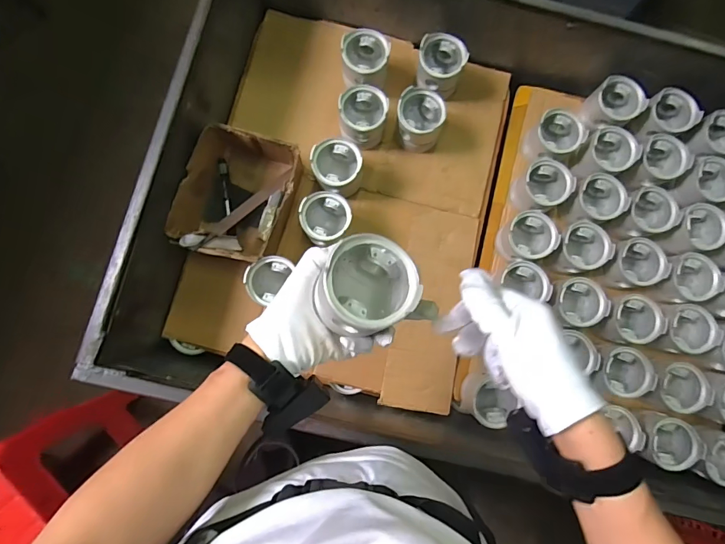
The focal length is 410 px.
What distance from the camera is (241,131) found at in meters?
0.693

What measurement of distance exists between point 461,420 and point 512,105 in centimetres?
61.9

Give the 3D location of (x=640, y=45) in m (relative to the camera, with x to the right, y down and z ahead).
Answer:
(0.477, -0.389, 0.664)

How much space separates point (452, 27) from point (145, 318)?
0.749m

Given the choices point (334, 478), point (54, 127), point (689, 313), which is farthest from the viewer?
point (54, 127)

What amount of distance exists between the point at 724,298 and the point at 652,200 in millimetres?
214

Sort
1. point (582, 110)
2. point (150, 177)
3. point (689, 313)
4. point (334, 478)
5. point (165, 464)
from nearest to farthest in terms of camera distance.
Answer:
1. point (165, 464)
2. point (334, 478)
3. point (150, 177)
4. point (689, 313)
5. point (582, 110)

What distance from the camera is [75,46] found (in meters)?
1.480

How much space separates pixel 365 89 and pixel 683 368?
72.7 centimetres

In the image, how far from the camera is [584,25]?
2.155 ft

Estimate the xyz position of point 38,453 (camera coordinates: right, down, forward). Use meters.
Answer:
(-0.633, 0.356, 0.842)

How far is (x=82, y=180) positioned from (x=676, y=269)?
74.53 inches

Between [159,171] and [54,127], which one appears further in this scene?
[54,127]

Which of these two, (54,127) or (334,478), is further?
(54,127)

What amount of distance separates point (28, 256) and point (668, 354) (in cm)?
198.1

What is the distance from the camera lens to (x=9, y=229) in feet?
4.921

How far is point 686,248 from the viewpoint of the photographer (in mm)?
685

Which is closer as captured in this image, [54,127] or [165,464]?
[165,464]

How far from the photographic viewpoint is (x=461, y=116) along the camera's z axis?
31.30 inches

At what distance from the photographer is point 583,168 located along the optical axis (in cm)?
72.0

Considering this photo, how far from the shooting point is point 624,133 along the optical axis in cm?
70.7

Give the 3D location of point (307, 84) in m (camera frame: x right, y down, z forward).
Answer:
(-0.103, -0.361, 0.792)

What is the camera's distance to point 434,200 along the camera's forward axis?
2.518 ft
